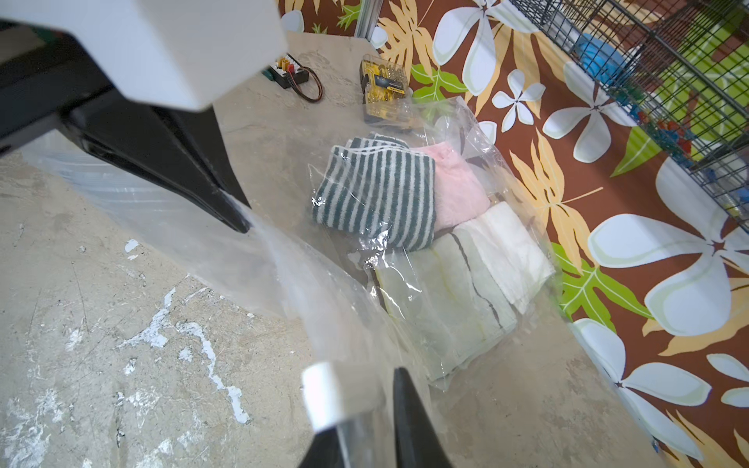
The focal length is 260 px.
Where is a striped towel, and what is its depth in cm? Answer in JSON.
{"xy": [373, 199], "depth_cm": 40.0}
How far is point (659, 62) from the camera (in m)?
0.34
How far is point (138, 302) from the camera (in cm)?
28.7
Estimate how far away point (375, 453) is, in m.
0.07
